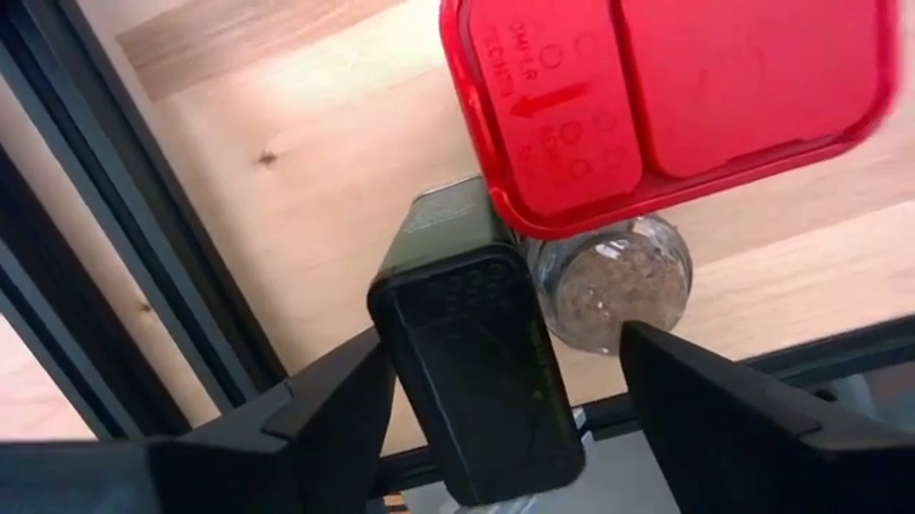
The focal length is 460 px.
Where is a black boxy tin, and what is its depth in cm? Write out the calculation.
Pixel: (452, 297)
Endpoints: (397, 371), (544, 323)
Span in the image = √((544 - 397)² + (371 - 323)²) = 155 px
Physical span ≈ 3.1 cm
Depth = focal length × physical span / span in the image = 460 × 3.1 / 155 = 9.2 cm
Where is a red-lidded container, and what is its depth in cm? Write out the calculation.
Pixel: (644, 102)
Endpoints: (466, 119), (879, 119)
Span in the image = 879 - 466 = 413 px
Physical span ≈ 6.6 cm
Depth = focal length × physical span / span in the image = 460 × 6.6 / 413 = 7.4 cm
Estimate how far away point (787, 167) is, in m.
0.078
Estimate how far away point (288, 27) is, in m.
0.148
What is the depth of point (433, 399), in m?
0.096
